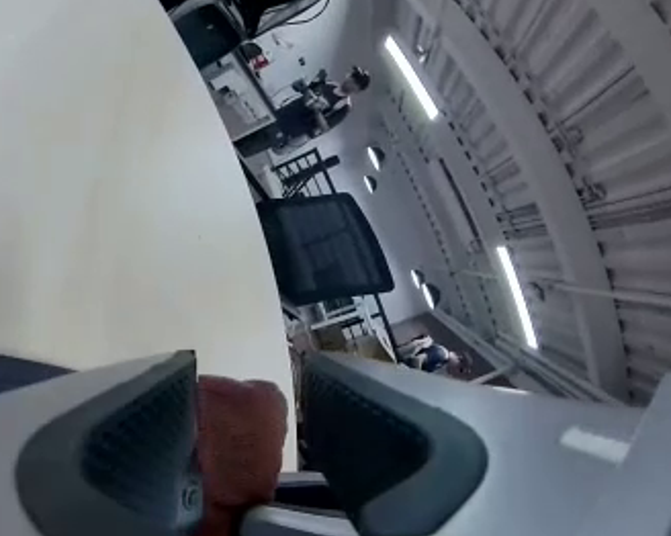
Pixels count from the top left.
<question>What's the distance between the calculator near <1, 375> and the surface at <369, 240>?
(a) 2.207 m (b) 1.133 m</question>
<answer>b</answer>
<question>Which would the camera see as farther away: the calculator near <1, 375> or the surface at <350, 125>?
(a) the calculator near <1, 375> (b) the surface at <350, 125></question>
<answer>b</answer>
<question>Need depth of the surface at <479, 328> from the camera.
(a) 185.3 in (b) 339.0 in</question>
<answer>a</answer>
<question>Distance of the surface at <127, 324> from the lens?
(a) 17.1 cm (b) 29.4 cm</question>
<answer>a</answer>
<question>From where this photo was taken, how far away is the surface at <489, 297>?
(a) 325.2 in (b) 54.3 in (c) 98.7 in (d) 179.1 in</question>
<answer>d</answer>
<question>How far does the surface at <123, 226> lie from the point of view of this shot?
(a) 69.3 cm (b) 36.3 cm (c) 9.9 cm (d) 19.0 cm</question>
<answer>d</answer>
